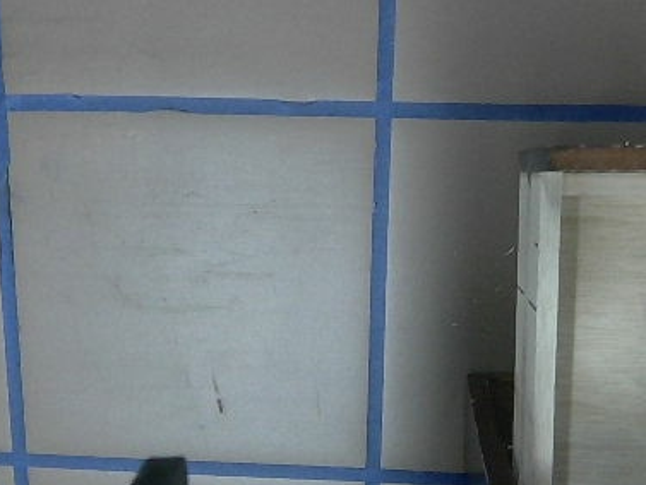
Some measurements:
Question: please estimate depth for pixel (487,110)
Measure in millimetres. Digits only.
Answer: 477

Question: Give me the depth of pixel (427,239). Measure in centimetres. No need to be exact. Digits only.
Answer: 49

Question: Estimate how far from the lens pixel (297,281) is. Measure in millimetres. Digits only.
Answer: 506

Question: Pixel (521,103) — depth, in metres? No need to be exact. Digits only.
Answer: 0.47

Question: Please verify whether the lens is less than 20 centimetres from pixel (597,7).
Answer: no

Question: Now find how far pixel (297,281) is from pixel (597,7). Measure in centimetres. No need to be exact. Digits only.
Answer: 24

